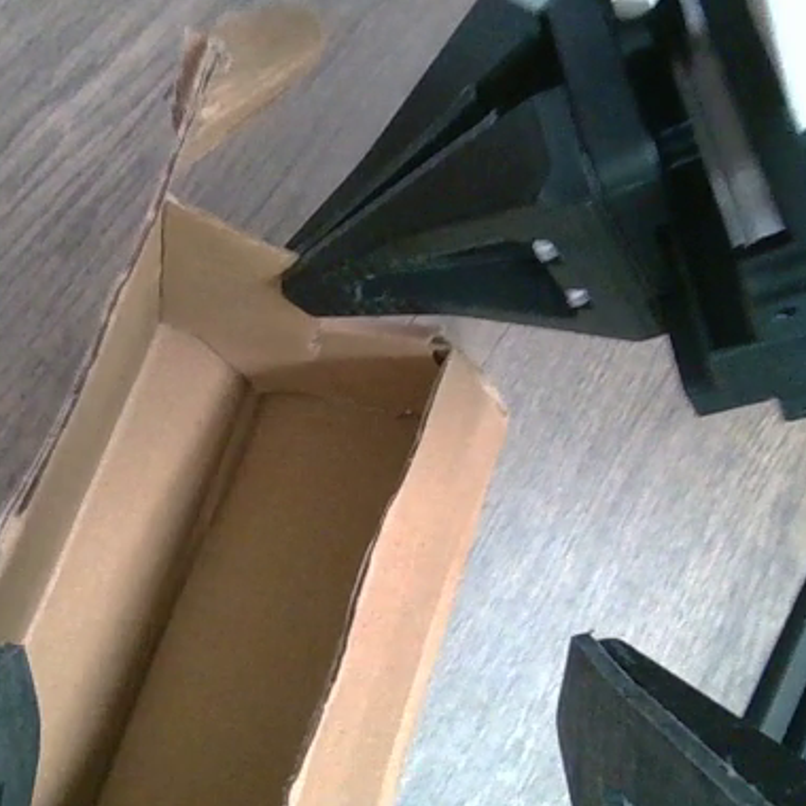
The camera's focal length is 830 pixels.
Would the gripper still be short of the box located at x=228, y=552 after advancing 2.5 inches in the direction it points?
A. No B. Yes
B
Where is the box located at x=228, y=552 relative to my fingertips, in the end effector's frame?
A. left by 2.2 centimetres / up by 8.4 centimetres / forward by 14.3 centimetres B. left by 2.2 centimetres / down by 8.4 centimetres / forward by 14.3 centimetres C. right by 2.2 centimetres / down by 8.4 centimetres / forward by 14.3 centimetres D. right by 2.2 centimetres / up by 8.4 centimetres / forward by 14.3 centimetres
B
